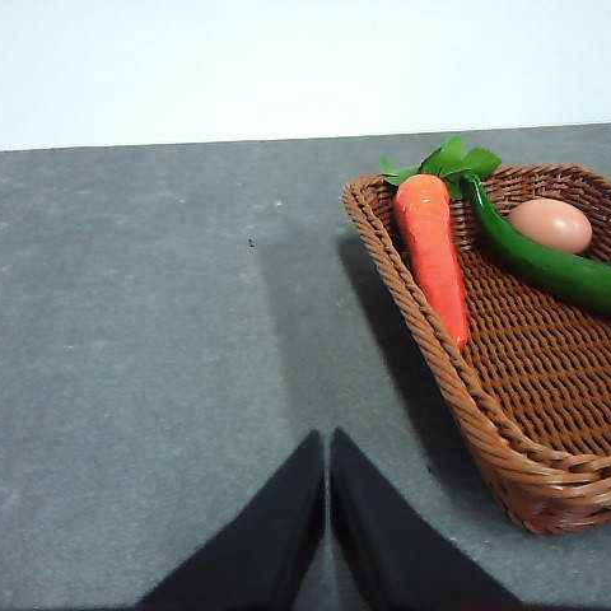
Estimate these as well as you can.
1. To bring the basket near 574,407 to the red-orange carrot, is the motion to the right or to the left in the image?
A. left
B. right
A
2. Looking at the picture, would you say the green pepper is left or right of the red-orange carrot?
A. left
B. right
B
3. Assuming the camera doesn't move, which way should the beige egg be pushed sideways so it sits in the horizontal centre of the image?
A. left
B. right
A
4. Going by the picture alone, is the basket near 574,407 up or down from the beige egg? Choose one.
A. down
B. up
A
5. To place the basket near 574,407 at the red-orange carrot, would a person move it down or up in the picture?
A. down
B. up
B
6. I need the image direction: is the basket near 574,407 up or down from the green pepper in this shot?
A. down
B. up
A
